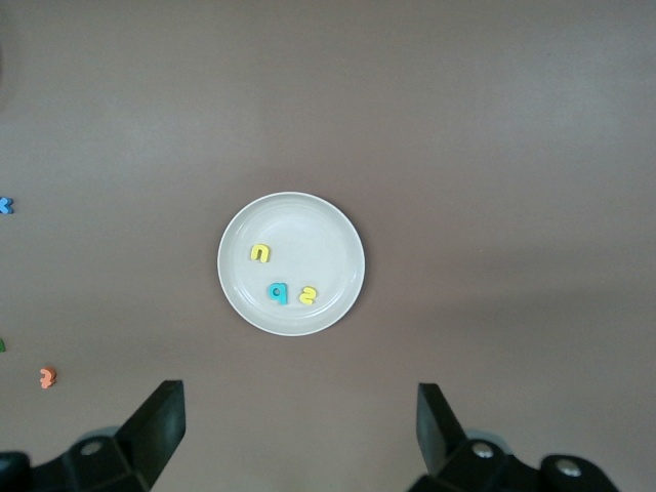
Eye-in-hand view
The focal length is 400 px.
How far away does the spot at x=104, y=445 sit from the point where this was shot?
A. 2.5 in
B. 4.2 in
B
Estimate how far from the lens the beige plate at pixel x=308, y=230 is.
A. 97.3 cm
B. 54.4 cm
B
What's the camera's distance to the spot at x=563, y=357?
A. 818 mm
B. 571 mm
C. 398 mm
B
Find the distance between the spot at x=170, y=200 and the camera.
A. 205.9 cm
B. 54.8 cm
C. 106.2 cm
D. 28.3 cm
B
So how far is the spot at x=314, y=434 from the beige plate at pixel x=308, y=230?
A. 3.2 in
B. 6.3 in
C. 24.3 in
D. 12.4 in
D
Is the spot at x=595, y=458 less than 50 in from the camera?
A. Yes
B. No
A
